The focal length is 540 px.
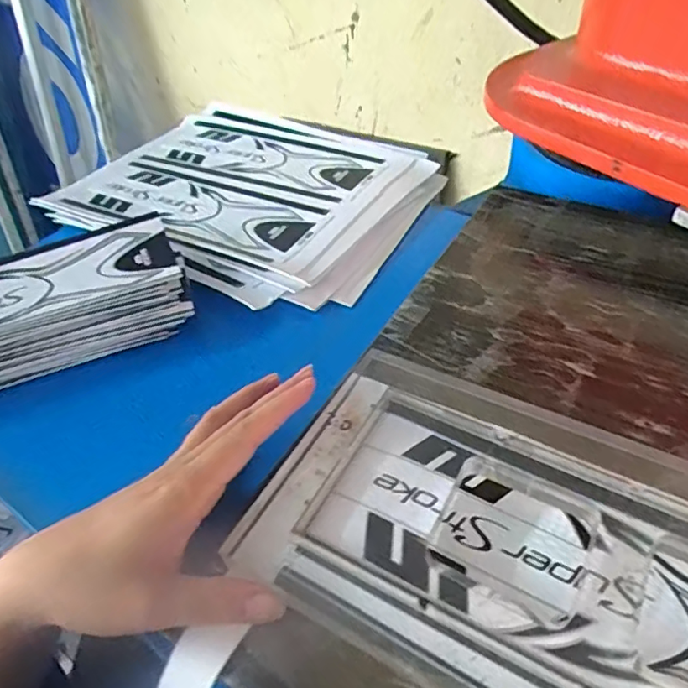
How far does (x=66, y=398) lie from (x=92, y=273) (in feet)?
0.334

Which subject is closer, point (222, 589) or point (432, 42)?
point (222, 589)

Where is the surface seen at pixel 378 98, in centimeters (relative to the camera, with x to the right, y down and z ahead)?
(7.5, -52.9, 116.3)

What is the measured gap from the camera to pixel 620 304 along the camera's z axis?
38.7 cm

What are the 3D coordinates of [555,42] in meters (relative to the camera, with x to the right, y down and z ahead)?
(0.236, -0.337, 0.603)

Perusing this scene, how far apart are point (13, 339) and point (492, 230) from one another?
0.384 m

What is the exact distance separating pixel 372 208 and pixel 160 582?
379 mm

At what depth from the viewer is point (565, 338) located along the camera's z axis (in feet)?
1.194

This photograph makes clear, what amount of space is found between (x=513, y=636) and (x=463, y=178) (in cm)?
101.9

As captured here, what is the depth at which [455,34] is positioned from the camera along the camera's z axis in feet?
3.143

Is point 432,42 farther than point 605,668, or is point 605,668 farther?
point 432,42

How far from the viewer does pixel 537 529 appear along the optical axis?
26.9 centimetres

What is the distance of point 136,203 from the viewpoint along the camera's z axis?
55.5cm

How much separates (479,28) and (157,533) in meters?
0.977

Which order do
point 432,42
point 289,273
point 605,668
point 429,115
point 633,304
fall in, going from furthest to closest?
point 429,115 > point 432,42 > point 289,273 > point 633,304 > point 605,668

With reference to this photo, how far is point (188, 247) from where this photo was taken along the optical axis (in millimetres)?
473

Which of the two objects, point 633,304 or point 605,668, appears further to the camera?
point 633,304

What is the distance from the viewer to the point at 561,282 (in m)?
0.406

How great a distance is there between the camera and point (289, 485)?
28.3cm

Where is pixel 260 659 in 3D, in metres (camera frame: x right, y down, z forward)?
(-0.037, 0.140, 0.239)

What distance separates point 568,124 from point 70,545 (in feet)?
1.494

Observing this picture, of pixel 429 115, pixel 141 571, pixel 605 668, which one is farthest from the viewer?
pixel 429 115

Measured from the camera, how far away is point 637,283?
0.401m
